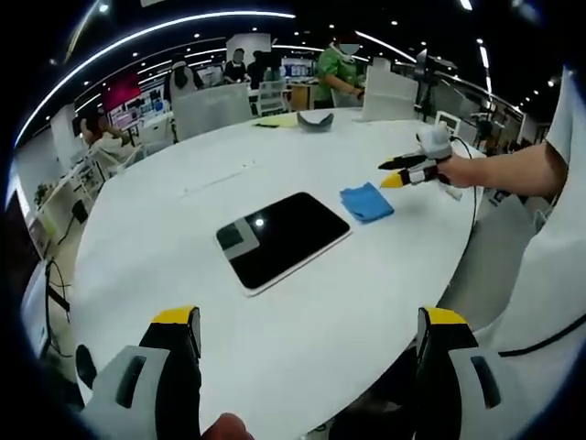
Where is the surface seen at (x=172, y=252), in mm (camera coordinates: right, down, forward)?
(-268, 56, 328)

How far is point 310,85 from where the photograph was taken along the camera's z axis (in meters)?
3.73

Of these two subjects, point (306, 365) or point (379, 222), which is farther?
point (379, 222)

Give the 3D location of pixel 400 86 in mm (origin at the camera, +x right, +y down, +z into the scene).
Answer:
(696, -995, 1006)

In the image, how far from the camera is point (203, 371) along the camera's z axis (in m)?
0.18

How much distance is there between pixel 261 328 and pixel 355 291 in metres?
0.15

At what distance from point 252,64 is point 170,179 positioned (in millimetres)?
4126

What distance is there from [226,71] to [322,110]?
3.39m

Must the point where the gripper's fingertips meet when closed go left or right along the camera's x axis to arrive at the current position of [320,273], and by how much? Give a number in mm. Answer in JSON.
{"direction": "right", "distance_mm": 30}

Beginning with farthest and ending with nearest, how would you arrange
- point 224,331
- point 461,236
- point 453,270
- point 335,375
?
point 461,236 > point 453,270 > point 224,331 > point 335,375

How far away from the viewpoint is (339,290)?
0.948 feet

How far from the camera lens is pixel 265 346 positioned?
0.731 feet

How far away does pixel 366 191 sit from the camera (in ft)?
1.50

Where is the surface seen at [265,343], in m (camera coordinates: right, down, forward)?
(-0.052, 0.161, 0.227)

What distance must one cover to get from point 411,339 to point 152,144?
2.84 meters

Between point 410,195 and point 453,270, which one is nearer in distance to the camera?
point 453,270

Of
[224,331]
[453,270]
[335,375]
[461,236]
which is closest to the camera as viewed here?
[335,375]

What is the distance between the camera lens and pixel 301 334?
239mm

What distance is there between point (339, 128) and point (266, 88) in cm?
242.1

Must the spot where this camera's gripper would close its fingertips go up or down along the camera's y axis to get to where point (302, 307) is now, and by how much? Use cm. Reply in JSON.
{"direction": "down", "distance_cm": 7.1}

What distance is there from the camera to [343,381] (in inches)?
7.38

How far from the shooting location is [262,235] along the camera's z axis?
361 millimetres

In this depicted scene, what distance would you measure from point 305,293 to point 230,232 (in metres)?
0.19

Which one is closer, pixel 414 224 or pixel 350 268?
pixel 350 268

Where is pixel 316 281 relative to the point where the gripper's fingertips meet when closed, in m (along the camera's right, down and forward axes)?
(0.022, 0.040, 0.176)

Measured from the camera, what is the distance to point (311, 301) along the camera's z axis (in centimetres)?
27.5

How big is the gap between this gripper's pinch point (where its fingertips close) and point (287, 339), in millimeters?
153
